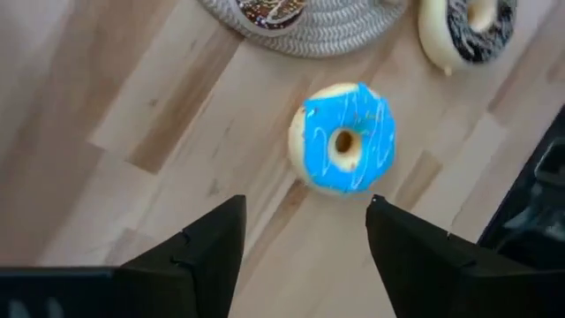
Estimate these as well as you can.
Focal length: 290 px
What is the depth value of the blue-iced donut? Approx. 22.3 centimeters
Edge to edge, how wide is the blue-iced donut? Approx. 8.4 centimeters
